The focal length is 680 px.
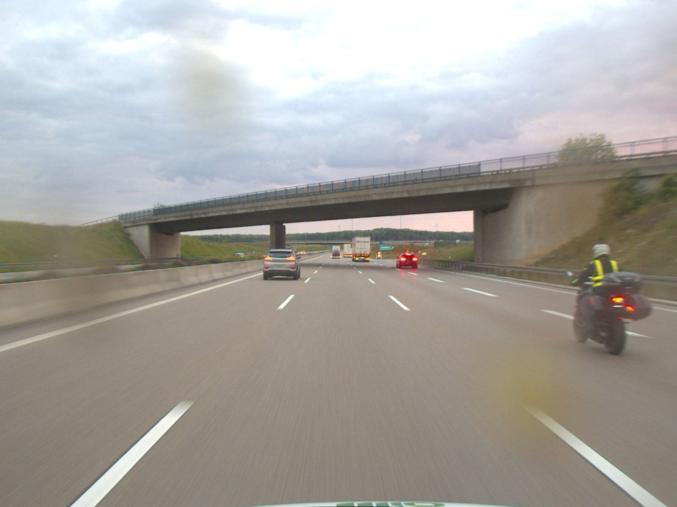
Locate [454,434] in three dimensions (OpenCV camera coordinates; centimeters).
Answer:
(96, 143, 562)

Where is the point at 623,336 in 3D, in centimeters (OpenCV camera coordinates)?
(412, 115, 977)

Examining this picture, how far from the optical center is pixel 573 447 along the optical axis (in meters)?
5.33

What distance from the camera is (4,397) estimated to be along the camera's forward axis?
6.95m

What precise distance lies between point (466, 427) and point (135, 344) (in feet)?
22.0

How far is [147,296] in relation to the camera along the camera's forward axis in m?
22.0

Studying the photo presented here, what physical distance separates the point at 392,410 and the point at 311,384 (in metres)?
1.40

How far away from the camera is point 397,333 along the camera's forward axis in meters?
12.7

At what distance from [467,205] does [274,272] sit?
3142 cm

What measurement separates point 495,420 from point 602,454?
1.16 metres

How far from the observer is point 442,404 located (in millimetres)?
6810

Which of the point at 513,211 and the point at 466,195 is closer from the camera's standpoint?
the point at 513,211

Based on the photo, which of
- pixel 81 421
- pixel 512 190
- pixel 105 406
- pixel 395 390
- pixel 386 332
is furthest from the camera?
pixel 512 190

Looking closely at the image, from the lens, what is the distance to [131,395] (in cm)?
706

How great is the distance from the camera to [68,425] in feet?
19.3

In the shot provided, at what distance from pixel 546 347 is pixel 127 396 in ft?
22.1

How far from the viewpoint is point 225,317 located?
15457 mm

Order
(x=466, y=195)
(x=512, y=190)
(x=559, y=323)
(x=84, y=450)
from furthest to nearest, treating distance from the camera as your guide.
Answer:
(x=466, y=195) → (x=512, y=190) → (x=559, y=323) → (x=84, y=450)

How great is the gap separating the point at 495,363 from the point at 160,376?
174 inches

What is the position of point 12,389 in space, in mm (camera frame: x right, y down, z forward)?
(-3474, 1379, 7366)

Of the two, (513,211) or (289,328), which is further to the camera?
(513,211)

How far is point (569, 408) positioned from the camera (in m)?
6.63

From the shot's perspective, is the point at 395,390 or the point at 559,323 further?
the point at 559,323
